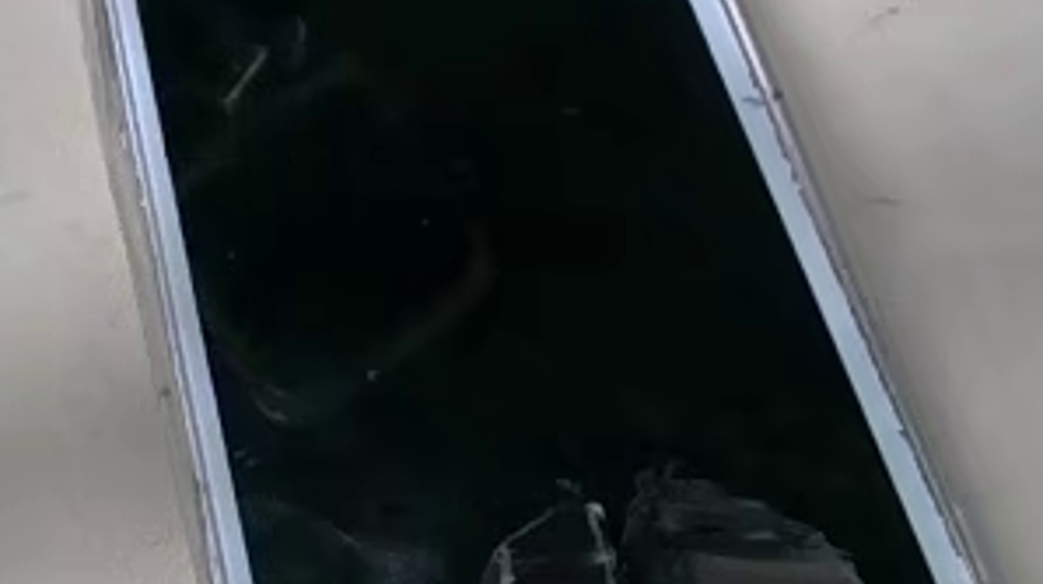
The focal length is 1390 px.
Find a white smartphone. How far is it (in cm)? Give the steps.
Position in the image: (481, 243)
Endpoints: (165, 387), (821, 211)
Span in the image = √((821 - 165)² + (387 - 211)²) = 679 px
Actual span ≈ 5.7 cm
Depth = focal length × actual span / span in the image = 1390 × 5.7 / 679 = 11.7 cm
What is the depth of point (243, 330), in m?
0.115
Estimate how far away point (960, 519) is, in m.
0.107
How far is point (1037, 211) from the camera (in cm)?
11.5
